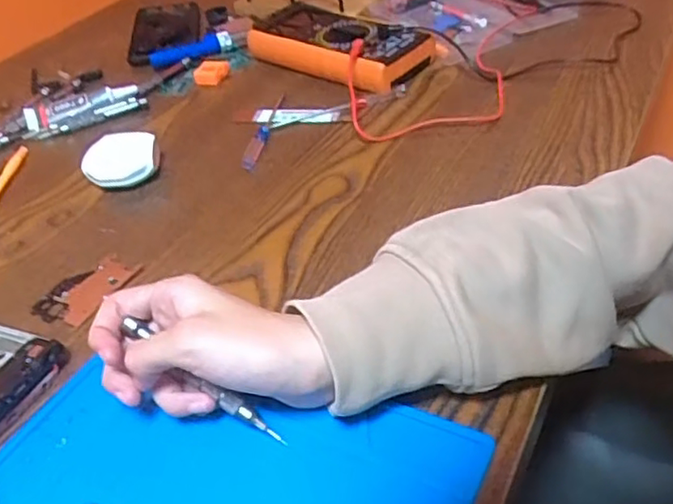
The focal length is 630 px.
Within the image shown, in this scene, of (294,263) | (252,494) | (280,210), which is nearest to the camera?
(252,494)

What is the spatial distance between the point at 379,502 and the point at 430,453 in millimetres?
34

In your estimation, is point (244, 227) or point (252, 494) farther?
point (244, 227)

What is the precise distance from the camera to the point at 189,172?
0.52 m

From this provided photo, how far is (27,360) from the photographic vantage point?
1.182 ft

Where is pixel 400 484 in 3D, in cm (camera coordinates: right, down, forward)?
(3.0, 11.0, 29.4)

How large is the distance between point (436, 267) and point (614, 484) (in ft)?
1.06

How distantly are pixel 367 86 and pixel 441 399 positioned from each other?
346mm

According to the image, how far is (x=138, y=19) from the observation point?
81.5cm

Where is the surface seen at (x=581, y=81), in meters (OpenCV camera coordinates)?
(0.218, -0.152, 0.548)

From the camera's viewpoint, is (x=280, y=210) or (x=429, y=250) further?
(x=280, y=210)

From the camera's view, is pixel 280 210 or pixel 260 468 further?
pixel 280 210

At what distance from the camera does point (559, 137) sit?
0.48 meters

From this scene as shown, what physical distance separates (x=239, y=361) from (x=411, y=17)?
0.54 meters

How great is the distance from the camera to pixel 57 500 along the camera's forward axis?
305mm

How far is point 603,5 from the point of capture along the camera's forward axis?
2.113ft

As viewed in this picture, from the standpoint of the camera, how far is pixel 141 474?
31.0 centimetres

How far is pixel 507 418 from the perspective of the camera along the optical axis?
1.003 ft

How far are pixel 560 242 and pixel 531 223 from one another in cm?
1.9

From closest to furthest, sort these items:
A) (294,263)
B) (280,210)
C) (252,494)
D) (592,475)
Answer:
(252,494) < (294,263) < (280,210) < (592,475)

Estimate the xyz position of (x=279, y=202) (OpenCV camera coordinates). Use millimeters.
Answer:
(-42, -37, 472)

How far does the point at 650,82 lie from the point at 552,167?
0.16 meters

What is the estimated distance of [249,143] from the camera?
531mm
